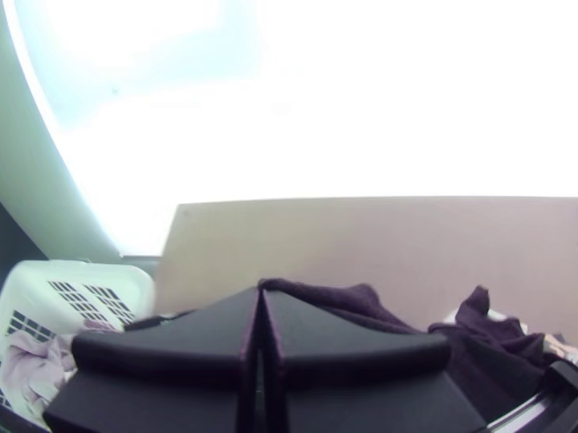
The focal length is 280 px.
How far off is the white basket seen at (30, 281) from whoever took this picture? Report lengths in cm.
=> Roughly 37.3 cm.
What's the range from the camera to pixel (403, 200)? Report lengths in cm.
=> Roughly 46.1 cm.
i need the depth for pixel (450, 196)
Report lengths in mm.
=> Roughly 468 mm.
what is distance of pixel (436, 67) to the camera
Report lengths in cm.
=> Roughly 44.7 cm.
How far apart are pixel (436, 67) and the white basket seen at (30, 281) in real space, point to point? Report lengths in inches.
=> Roughly 37.3 in.
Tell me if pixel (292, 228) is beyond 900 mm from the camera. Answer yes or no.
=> No.
